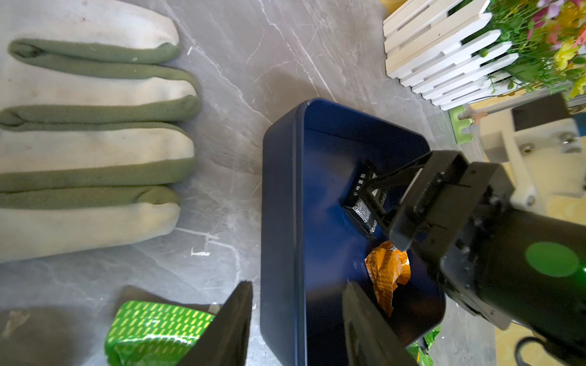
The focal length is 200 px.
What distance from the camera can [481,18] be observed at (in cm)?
22.4

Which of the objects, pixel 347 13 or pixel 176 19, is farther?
pixel 347 13

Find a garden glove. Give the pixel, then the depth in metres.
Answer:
(95, 143), 0.119 metres

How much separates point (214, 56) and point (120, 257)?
0.505ft

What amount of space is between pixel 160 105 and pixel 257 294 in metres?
0.15

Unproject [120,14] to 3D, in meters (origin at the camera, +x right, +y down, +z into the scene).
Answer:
(-0.112, -0.099, 0.131)

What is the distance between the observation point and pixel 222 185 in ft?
0.53

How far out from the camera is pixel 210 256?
152mm

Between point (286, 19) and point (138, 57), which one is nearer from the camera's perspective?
point (138, 57)

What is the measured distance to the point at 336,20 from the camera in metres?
0.27

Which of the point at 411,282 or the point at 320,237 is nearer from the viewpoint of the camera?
the point at 320,237

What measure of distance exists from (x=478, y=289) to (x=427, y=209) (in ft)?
0.16

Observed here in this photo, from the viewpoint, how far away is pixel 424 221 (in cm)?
12.8

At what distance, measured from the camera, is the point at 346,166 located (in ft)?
0.79

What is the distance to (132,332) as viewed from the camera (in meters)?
0.12

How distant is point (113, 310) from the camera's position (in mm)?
120

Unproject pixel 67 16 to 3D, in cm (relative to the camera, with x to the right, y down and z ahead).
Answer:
(-13.2, -8.7, 11.8)

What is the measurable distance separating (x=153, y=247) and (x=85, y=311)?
0.04 m
